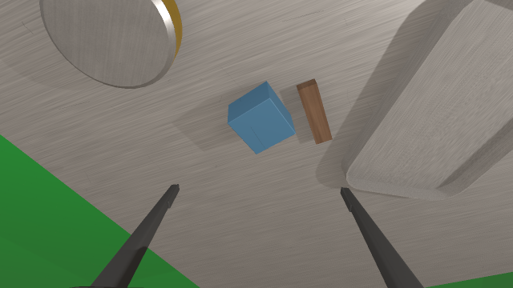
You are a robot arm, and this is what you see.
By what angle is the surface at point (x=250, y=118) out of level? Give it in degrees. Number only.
0

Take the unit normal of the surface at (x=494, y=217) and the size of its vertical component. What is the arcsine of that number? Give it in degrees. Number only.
90

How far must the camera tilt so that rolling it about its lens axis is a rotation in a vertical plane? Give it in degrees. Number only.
50

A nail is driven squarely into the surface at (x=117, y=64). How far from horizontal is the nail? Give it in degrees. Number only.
90

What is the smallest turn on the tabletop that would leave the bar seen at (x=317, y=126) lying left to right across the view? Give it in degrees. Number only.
68

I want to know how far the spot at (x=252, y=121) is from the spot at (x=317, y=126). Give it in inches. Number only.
2.9

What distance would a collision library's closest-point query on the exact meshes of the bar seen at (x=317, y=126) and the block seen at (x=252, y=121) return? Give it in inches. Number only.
0.6

